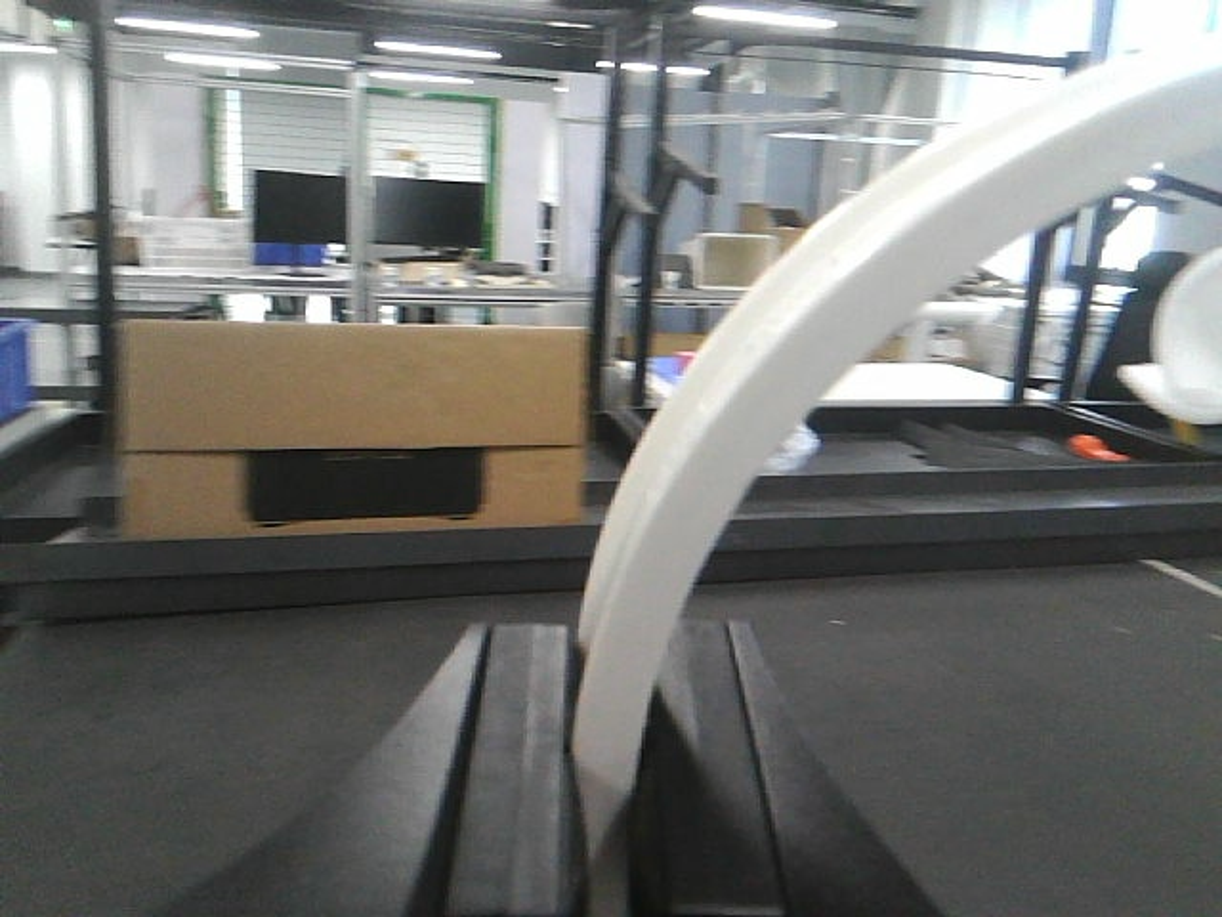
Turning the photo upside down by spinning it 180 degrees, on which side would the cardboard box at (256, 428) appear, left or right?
right

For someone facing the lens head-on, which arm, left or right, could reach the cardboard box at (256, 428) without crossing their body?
right

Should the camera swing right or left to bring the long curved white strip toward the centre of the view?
right

